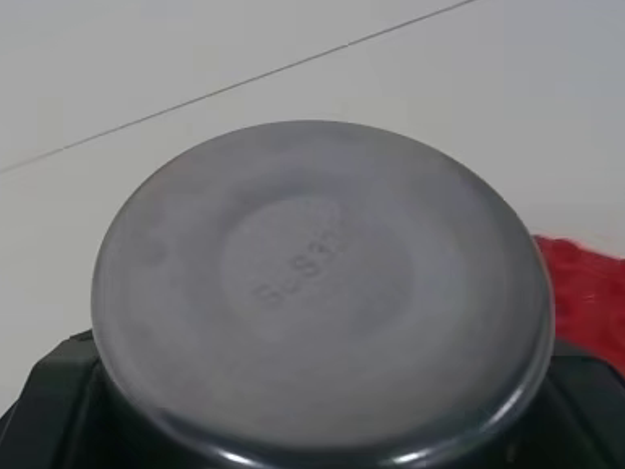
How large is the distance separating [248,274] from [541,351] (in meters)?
0.031

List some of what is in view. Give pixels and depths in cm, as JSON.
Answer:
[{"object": "cup", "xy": [323, 278], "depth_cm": 6.9}]

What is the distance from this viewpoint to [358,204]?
2.98 inches

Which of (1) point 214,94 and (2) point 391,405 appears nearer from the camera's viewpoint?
(2) point 391,405

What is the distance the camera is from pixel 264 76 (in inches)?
9.07

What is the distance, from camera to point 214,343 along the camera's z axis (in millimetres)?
63

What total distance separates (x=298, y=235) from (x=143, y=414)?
26mm

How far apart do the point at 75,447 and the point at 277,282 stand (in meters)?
0.027

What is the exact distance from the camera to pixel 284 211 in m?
0.075

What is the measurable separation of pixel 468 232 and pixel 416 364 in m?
0.018

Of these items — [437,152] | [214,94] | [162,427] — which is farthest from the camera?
[214,94]

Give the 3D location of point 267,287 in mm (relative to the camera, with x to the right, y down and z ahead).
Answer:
(-5, 6, 68)

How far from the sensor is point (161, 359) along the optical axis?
61 millimetres

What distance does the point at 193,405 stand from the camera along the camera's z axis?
0.059 m

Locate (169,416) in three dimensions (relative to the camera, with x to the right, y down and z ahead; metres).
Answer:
(-0.013, 0.017, 0.058)

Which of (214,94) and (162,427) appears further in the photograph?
(214,94)

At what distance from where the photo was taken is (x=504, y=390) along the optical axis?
0.063 metres

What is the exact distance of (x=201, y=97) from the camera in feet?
0.731
